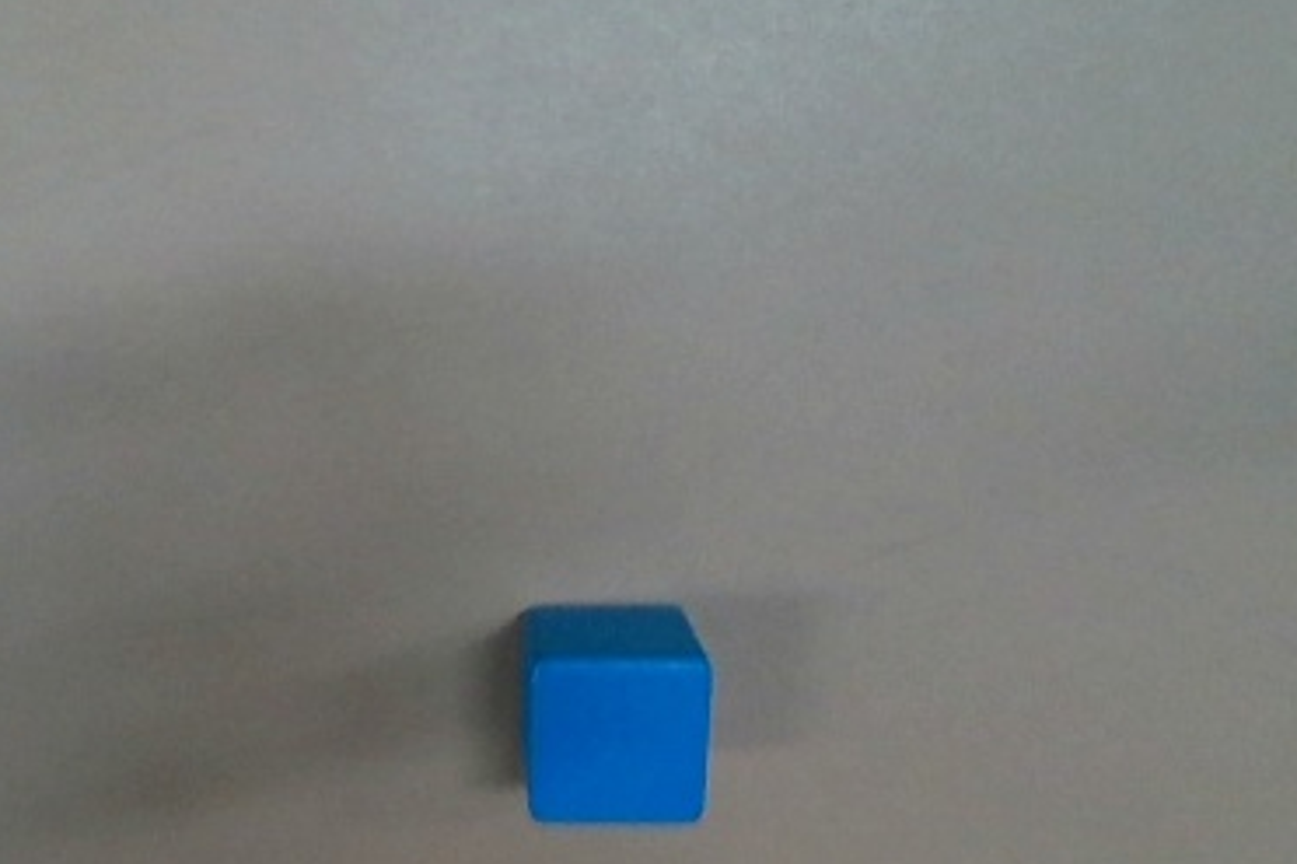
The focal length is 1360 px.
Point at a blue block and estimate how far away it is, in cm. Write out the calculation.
Location: (617, 711)
Edges: (617, 606), (617, 823)
Apparent size = 823 - 606 = 217 px
Physical size ≈ 6.4 cm
Depth = focal length * physical size / apparent size = 1360 * 6.4 / 217 = 40.1 cm
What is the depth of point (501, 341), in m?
0.384
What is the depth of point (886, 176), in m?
0.368
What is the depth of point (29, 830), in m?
0.435
